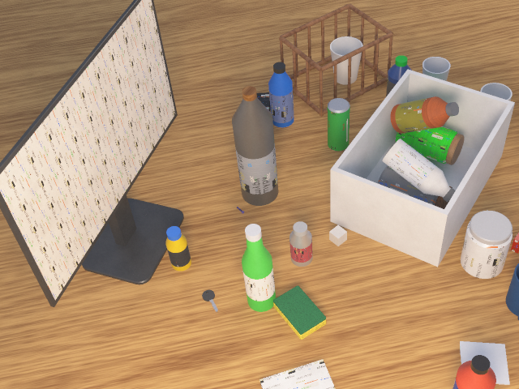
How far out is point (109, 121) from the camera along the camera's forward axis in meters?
1.41

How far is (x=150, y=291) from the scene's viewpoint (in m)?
1.54

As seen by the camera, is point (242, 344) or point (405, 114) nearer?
point (242, 344)

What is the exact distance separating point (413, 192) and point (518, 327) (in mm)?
355

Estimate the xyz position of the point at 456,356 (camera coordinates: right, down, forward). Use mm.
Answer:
(380, 312, 1388)

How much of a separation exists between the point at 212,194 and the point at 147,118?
26.0cm

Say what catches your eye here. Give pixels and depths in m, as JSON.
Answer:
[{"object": "bottle", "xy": [255, 149], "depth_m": 1.549}]

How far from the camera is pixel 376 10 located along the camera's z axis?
2181 millimetres

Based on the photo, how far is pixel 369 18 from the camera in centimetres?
189.1

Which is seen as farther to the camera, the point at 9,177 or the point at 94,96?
the point at 94,96

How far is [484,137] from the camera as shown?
1.71 metres

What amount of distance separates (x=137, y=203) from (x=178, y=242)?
239mm

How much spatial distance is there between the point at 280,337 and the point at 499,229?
1.598 ft

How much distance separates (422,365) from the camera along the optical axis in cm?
137.9

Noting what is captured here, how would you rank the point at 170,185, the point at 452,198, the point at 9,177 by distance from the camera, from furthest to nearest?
the point at 170,185, the point at 452,198, the point at 9,177

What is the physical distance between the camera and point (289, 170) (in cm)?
175.5

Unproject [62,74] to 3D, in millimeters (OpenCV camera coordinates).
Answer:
(-572, -349, 2084)

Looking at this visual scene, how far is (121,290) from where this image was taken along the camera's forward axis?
155.1cm
